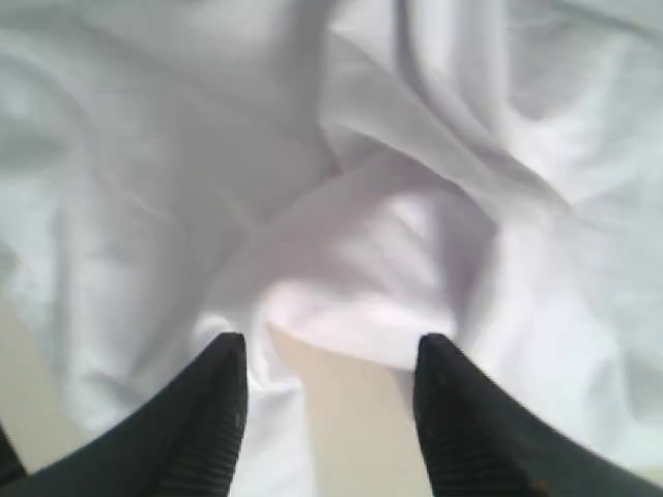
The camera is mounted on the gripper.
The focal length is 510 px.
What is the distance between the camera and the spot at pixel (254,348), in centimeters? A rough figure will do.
Approx. 21cm
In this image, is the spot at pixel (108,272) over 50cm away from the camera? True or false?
False
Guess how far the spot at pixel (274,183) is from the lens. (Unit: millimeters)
Approx. 245mm
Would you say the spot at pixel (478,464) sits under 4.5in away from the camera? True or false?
True
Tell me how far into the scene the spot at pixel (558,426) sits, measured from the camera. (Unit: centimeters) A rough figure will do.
Approx. 23cm
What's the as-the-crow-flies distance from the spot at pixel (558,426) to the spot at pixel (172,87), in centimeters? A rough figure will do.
Approx. 24cm
